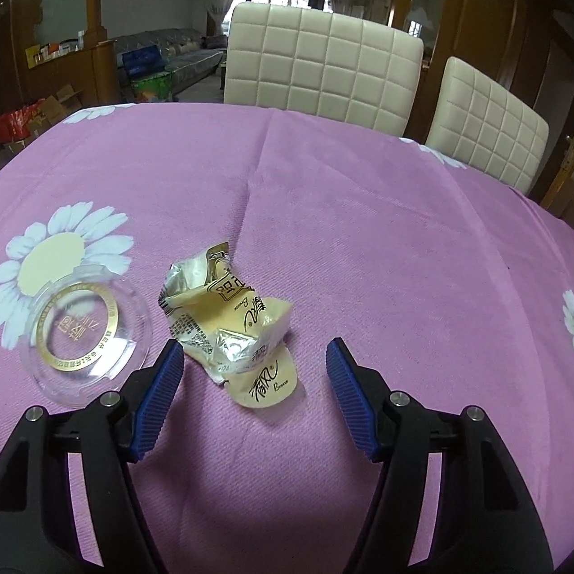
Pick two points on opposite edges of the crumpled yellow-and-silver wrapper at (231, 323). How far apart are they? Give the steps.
Real span ≈ 8.2 cm
Edge pixels: (171, 265), (296, 385)
Span in the image = √((296 - 171)² + (385 - 265)²) = 173 px
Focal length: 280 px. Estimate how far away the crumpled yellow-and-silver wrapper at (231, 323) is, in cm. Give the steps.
Distance = focal length × real span / span in the image = 280 × 8.2 / 173 = 13.3 cm
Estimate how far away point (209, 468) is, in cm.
10.2
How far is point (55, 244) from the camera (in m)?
0.17
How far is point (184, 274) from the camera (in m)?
0.13
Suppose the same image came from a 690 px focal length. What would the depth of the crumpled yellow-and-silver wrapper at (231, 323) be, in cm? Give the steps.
Distance = focal length × real span / span in the image = 690 × 8.2 / 173 = 32.7 cm
